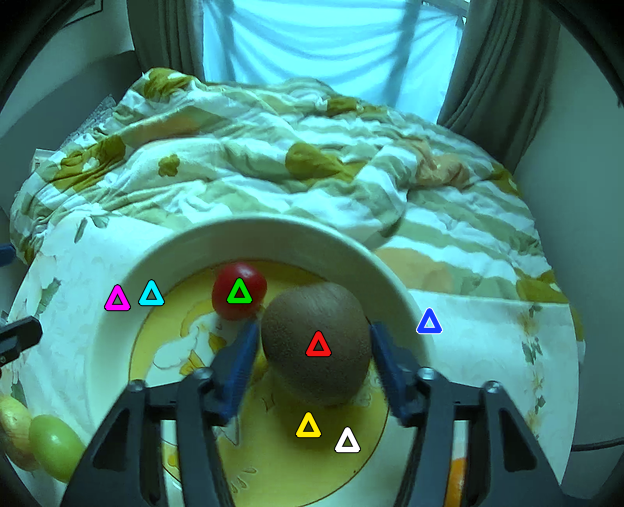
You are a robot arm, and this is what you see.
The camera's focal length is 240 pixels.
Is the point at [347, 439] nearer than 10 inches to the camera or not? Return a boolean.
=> true
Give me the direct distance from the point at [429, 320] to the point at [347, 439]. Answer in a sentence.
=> Measured in 3D, the distance from the point at [429, 320] to the point at [347, 439] is 4.2 inches.
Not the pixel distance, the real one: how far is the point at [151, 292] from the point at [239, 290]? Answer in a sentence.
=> Measured point to point, the point at [151, 292] and the point at [239, 290] are 2.6 inches apart.
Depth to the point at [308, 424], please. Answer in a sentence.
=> In camera coordinates, the point at [308, 424] has a depth of 4.4 inches.
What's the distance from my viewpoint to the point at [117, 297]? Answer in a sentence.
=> In camera coordinates, the point at [117, 297] has a depth of 4.4 inches.
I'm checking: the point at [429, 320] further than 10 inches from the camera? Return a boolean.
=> false
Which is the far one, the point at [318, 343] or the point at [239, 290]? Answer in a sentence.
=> Of the point at [318, 343] and the point at [239, 290], the one with the larger depth is the point at [239, 290].
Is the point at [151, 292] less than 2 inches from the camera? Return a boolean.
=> false
